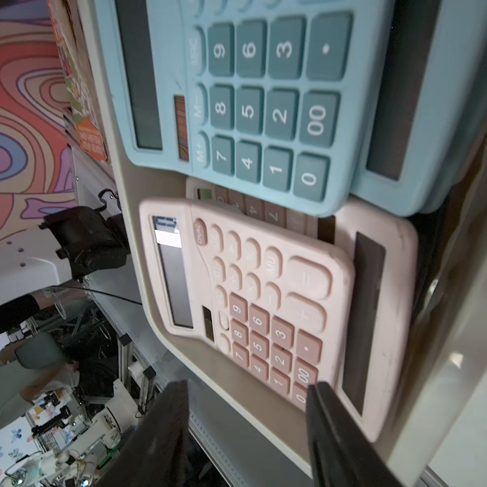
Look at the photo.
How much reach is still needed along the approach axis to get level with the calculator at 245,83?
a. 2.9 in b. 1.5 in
a.
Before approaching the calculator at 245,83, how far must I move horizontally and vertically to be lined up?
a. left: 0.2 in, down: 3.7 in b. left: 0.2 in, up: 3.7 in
b.
